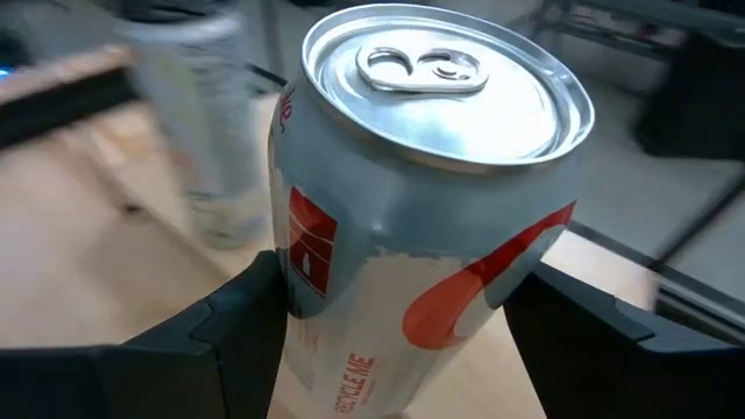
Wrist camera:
Distance from the fingertips to the soda can at (x=435, y=115): 0.06 meters.
